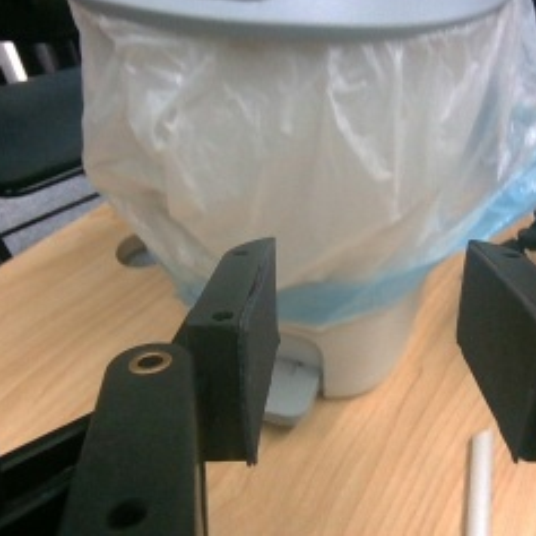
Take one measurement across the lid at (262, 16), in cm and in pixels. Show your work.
True span ≈ 12.3 cm
Edge pixels: (116, 16), (480, 16)
Apparent span = 480 − 116 = 364 px
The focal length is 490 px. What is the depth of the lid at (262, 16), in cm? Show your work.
Depth = focal length × true span / apparent span = 490 × 12.3 / 364 = 16.6 cm
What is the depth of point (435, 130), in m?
0.18
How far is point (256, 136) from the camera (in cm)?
17.3
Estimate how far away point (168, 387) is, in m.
0.07
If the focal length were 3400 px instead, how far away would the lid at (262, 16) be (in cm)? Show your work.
Depth = focal length × true span / apparent span = 3400 × 12.3 / 364 = 114.9 cm
